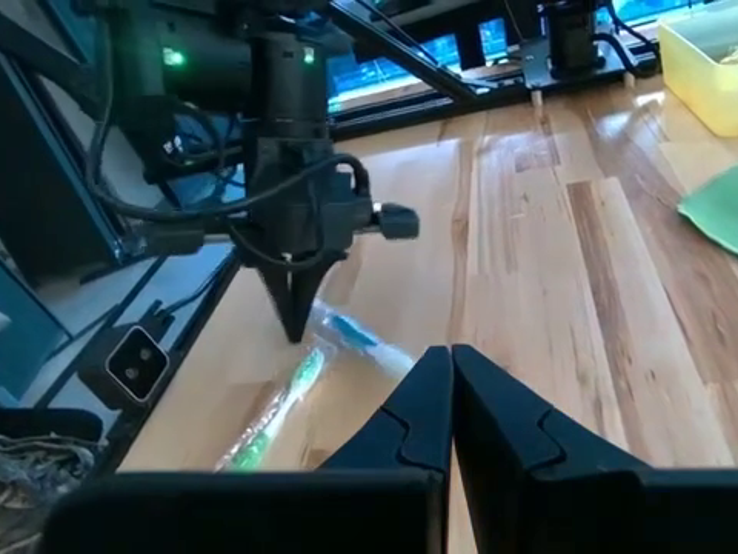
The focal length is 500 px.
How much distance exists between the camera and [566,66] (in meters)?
0.585

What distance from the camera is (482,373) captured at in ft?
0.284

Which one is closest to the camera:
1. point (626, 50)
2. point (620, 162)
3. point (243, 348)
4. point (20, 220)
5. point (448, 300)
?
point (448, 300)

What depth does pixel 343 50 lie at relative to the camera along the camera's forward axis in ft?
1.109

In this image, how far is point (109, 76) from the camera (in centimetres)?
26.0

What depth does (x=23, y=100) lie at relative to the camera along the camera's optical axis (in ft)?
7.368

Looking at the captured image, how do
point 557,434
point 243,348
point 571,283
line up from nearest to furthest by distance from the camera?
point 557,434 < point 571,283 < point 243,348

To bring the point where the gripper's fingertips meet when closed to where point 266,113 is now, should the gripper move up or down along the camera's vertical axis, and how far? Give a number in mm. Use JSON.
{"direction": "up", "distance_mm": 116}

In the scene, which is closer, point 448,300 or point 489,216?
point 448,300

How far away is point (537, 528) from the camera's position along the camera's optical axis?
54 millimetres

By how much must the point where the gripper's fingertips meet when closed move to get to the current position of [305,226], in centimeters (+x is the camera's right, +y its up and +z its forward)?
(-5.7, 4.8, 19.4)

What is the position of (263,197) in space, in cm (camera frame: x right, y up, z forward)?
(-6.0, 4.6, 29.5)

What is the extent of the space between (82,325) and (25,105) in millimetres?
979

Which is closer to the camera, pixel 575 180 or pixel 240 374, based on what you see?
pixel 240 374

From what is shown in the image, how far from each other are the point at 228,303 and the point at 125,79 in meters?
0.230

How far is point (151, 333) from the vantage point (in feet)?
1.289

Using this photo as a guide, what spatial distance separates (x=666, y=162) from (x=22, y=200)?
2771 mm

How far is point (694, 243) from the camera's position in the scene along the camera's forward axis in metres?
0.326

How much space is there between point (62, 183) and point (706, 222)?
2.715m

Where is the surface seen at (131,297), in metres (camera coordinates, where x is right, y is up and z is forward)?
(-1.053, -0.093, 2.308)

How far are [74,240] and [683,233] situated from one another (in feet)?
9.192

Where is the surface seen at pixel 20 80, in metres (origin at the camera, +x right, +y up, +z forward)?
(-1.475, 0.834, 2.228)

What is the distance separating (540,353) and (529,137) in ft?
1.019

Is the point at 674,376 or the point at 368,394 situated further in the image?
the point at 368,394

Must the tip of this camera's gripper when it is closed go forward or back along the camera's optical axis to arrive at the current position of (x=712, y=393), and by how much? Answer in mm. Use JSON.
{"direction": "forward", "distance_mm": 132}

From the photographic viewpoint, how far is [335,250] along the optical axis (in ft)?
1.044

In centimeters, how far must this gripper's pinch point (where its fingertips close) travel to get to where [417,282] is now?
28.5
